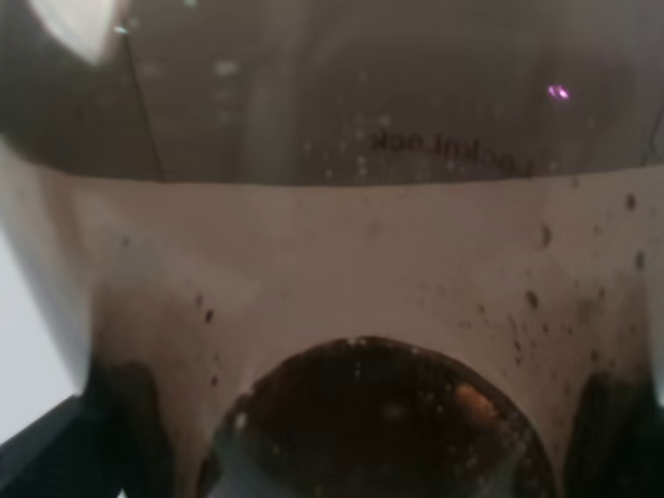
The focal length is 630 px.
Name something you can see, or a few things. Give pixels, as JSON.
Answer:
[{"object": "bottle", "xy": [353, 260]}]

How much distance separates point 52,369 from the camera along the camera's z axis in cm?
23.9
